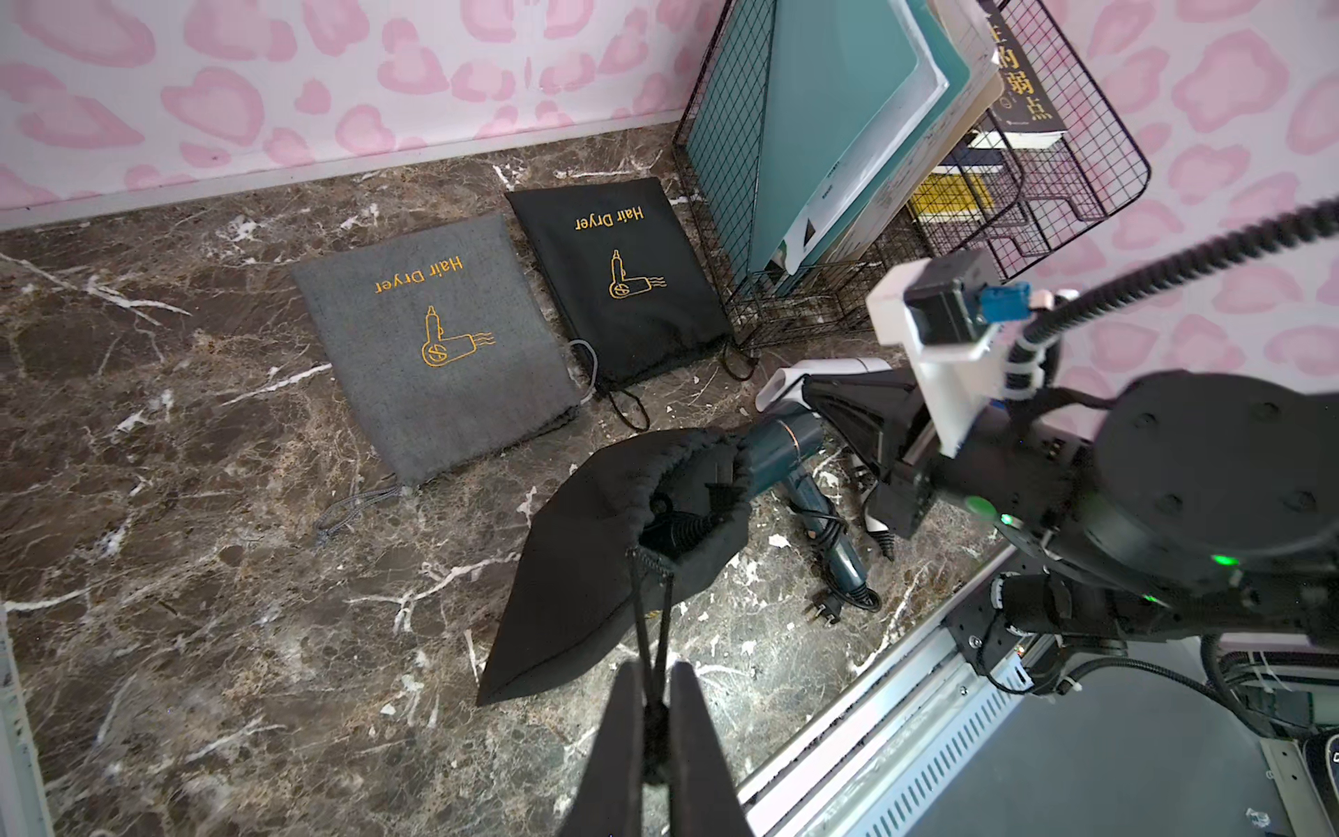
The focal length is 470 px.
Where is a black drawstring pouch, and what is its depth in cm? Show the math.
Pixel: (634, 294)
Edge pixels: (583, 186), (669, 369)
Size in the image = √((669 - 583)² + (369 - 186)²) = 202 px
Real size ≈ 23.4 cm
Depth = focal length × real size / size in the image = 470 × 23.4 / 202 = 54.4 cm
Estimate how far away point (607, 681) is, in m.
0.43
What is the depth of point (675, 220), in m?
0.60
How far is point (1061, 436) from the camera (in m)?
0.23
